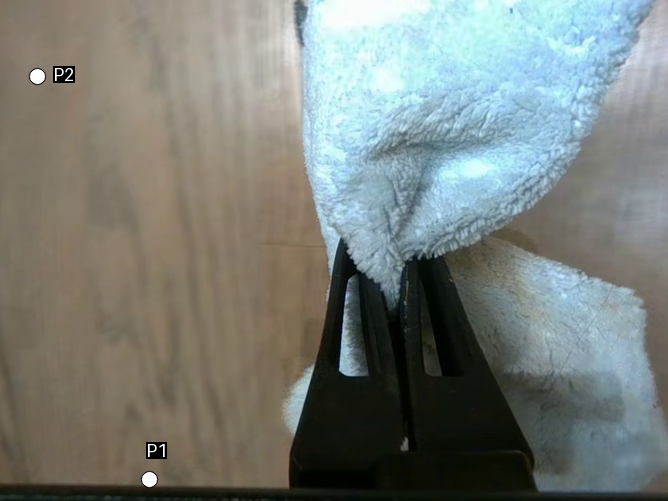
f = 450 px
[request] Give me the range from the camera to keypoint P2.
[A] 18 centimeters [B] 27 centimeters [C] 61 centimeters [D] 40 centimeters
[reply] B
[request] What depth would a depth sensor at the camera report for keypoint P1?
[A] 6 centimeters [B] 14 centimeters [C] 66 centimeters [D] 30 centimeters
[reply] D
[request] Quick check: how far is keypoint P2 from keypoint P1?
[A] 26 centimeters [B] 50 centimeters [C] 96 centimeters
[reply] A
